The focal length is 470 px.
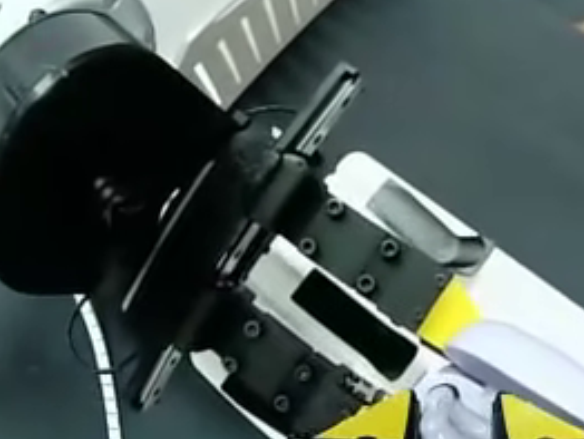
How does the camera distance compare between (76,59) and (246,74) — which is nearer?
(76,59)

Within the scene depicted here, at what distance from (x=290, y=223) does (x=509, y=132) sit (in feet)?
0.619

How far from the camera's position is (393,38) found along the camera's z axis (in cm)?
31.0

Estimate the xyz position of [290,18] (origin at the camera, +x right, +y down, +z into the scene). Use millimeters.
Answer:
(-8, -140, 313)

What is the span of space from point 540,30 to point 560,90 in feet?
0.182

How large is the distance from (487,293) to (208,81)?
0.684 ft

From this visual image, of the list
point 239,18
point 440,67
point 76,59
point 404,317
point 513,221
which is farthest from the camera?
point 440,67

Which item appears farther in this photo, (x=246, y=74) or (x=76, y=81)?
(x=246, y=74)

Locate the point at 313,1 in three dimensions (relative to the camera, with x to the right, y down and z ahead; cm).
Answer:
(0.6, -15.7, 31.7)

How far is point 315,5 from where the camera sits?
325 millimetres

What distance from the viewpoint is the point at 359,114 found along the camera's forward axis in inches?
11.61

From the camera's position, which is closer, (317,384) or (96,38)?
(96,38)

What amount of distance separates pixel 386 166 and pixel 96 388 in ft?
0.794

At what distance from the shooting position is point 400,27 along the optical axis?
0.312 metres

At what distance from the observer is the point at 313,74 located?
1.035ft

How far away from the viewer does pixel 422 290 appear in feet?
0.402

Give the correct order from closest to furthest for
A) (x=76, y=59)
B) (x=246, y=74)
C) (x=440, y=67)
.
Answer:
(x=76, y=59) < (x=440, y=67) < (x=246, y=74)

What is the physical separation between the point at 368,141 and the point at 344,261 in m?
0.167

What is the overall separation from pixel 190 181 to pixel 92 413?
227 millimetres

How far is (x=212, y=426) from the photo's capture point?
25.8 centimetres

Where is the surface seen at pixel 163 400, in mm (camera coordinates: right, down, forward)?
(-86, 107, 271)

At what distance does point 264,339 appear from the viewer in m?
0.139

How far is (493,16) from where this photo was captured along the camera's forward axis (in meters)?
0.296
